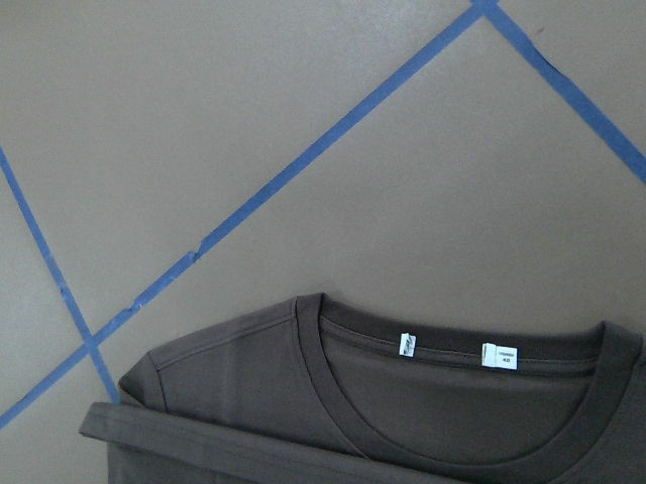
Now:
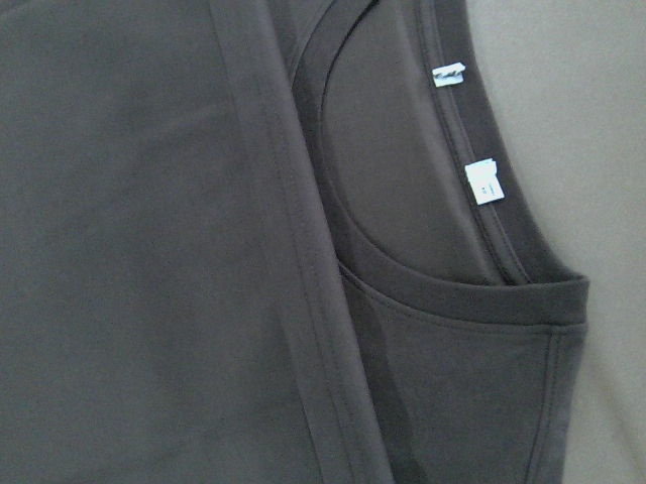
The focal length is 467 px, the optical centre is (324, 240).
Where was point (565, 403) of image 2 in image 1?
out of view
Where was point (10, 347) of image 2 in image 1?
out of view
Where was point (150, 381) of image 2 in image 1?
out of view
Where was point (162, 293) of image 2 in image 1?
out of view
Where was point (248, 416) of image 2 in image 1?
out of view
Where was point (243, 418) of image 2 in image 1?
out of view
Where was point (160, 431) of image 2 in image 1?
out of view
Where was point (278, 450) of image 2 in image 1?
out of view
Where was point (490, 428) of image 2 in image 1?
out of view
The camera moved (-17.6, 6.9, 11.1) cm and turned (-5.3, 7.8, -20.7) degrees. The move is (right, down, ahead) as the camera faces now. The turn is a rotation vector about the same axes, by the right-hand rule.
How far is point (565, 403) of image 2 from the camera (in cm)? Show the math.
Match in image 1: out of view, so can't triangulate
Depth ≈ 19.6 cm
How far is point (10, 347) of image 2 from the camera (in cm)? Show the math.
Match in image 1: out of view, so can't triangulate
Depth ≈ 25.1 cm
